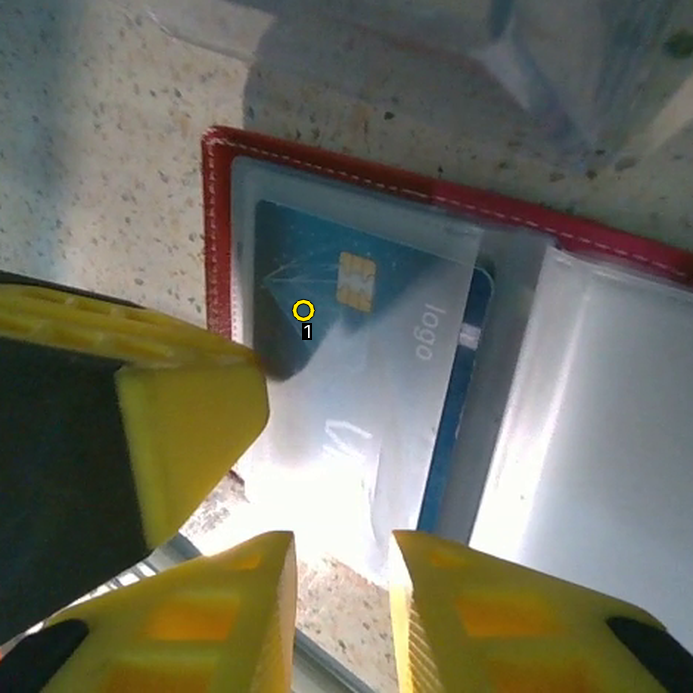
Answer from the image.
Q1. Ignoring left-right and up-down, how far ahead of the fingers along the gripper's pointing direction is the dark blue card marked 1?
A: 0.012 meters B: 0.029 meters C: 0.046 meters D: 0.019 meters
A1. C

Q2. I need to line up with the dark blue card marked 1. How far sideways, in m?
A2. 0.008 meters left

